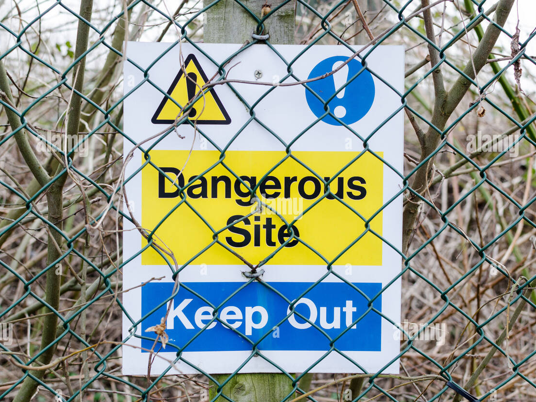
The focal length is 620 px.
(1) So how far away from us is the warning sign at pixel (x=262, y=211) in this picture? Answer in mm. Just the number.
Solution: 559
(2) I'd like the distance from the camera to the point at (x=359, y=279). Answer in mm. Just the number.
Solution: 573
(3) Work out how far the warning sign at pixel (x=262, y=211) is from the point at (x=359, y=279). Answer in mm. Just the number.
Solution: 111
(4) How far is it from the point at (x=245, y=317) over to the point at (x=300, y=276)? Answer in mm. Just the number.
Solution: 63
(5) What's the distance to the point at (x=300, y=276) from the camera position? Answer in mm. Just the number.
Solution: 566
(6) Distance of the point at (x=221, y=213) from the lens? Answer in mm. Just the number.
Solution: 558
